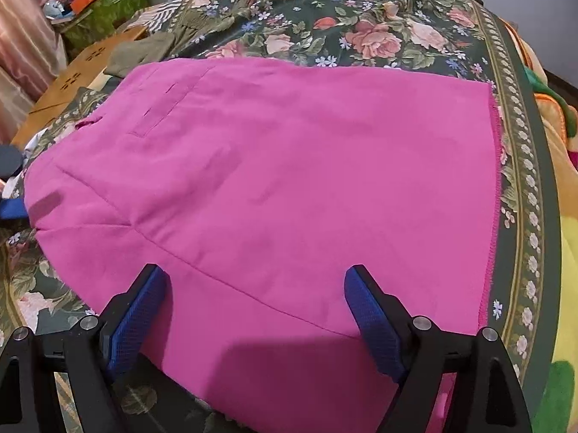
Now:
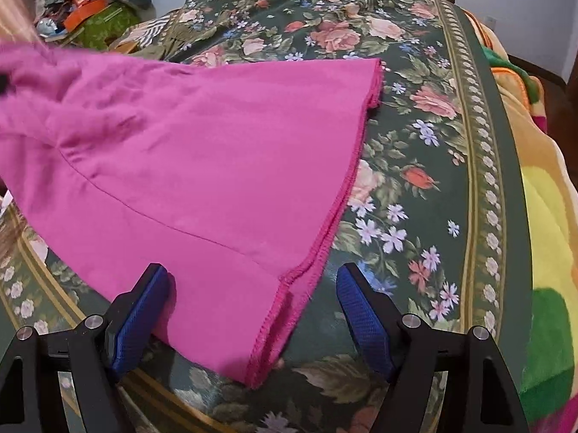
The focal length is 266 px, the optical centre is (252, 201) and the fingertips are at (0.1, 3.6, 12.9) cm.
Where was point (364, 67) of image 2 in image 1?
[421, 84]
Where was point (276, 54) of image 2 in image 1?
[305, 55]
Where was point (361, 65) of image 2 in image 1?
[418, 82]
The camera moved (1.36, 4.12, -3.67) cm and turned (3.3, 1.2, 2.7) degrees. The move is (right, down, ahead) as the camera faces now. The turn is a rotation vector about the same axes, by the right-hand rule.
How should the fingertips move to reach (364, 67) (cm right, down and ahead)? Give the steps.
Match in image 1: (421, 84)
Lens distortion: too large to triangulate
Depth ≈ 21.0 cm
Right of the camera ≈ 10.5 cm
Down from the camera ≈ -12.6 cm
From the fingertips = (right, down, depth) - fingertips = (10.5, -12.6, 21.0) - (0.1, 3.6, 12.9) = (10.4, -16.2, 8.1) cm
Is that point where the fingertips would close? no
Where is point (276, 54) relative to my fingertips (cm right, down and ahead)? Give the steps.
Match in image 1: (305, 55)
Lens distortion: too large to triangulate
Depth ≈ 28.5 cm
Right of the camera ≈ 2.9 cm
Down from the camera ≈ -17.9 cm
From the fingertips = (right, down, depth) - fingertips = (2.9, -17.9, 28.5) - (0.1, 3.6, 12.9) = (2.8, -21.5, 15.6) cm
Is that point where the fingertips would close? no
